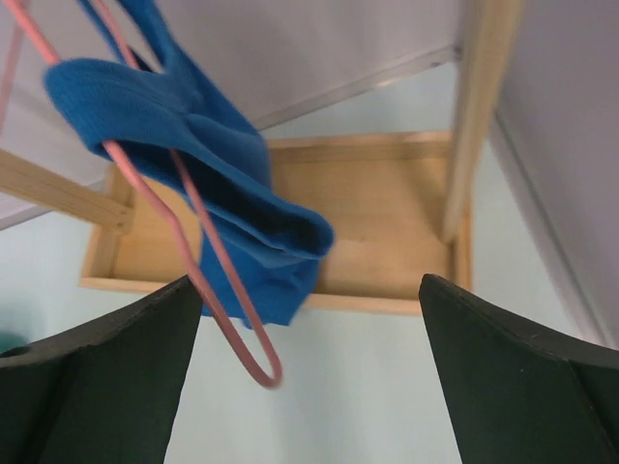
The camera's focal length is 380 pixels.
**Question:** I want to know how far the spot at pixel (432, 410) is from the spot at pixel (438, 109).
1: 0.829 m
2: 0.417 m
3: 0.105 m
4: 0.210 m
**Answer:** 2

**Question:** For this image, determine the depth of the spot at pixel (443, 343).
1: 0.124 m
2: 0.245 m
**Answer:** 1

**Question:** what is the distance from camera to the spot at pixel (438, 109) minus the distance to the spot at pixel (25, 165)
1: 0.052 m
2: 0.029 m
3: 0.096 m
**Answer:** 3

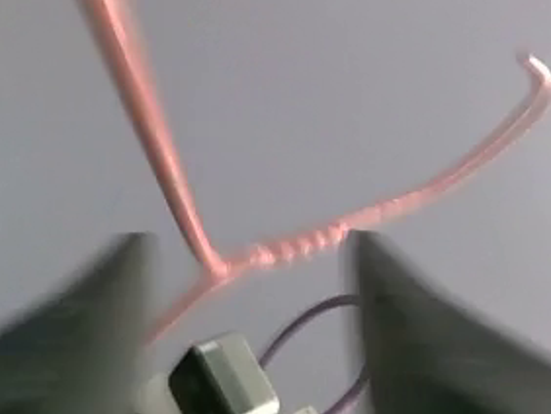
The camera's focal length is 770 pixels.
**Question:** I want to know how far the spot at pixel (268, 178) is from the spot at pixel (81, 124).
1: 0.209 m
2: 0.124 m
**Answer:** 1

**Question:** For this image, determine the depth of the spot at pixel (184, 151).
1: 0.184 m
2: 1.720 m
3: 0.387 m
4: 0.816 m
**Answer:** 4

